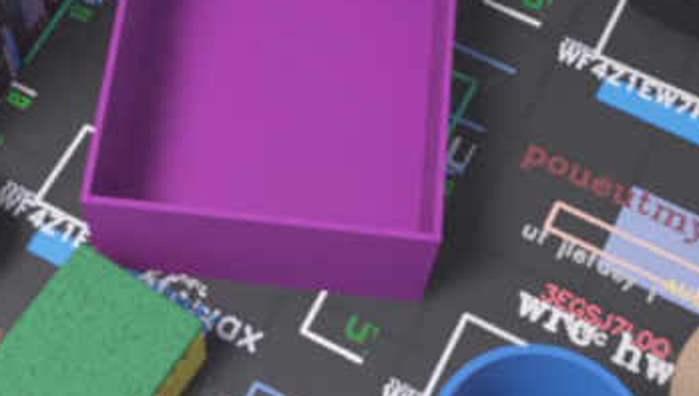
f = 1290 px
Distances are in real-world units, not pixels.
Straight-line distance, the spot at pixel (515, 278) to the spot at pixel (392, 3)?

Somewhere around 14 centimeters.

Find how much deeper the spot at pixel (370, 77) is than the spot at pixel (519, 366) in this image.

by 13 centimeters

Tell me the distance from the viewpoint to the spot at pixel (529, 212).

It's about 54 centimeters away.

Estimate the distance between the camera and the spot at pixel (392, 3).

Approximately 57 centimeters.

